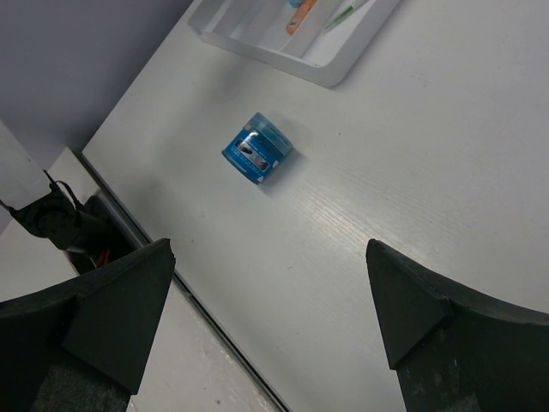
camera proximity the spot at (159, 161) vs the spot at (417, 245): spot at (417, 245)
more distant of the spot at (382, 237) / the spot at (189, 230): spot at (189, 230)
range offset the spot at (168, 145) behind the spot at (479, 103) (meters): 0.219
the spot at (268, 303) camera range (meters): 0.393
Euclidean the spot at (417, 245)–the spot at (189, 230) (meters): 0.310
